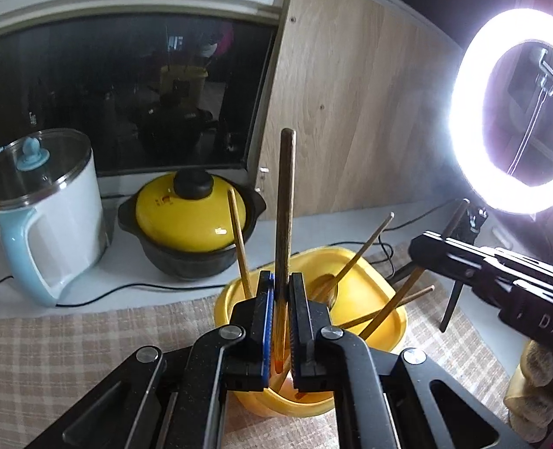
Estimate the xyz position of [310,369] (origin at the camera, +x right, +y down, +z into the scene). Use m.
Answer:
(0.010, 0.041, 0.068)

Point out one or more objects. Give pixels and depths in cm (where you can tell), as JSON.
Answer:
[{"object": "yellow-lidded black casserole pot", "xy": [191, 224], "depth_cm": 29.3}, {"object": "dark brown wooden utensil handle", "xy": [285, 207]}, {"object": "yellow plastic tub", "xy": [370, 285], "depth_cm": 23.3}]

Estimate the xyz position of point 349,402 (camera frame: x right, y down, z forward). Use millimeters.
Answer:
(17, 43, 53)

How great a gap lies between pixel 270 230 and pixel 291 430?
317mm

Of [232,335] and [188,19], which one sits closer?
[232,335]

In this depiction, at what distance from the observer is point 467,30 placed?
1.509ft

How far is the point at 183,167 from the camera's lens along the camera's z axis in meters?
0.49

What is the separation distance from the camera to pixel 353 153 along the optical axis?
1.552ft

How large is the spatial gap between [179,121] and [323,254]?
1.129 ft

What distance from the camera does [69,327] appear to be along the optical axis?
235mm

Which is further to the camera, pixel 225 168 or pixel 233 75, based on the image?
pixel 225 168

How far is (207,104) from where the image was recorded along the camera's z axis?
421 millimetres

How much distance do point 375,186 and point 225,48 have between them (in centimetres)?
41.1

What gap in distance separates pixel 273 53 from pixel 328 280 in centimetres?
30.3

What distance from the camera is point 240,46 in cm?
36.3

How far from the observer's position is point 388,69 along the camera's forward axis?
387mm

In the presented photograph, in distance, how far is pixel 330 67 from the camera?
349 millimetres

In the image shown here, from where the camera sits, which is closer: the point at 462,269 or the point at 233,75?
the point at 462,269
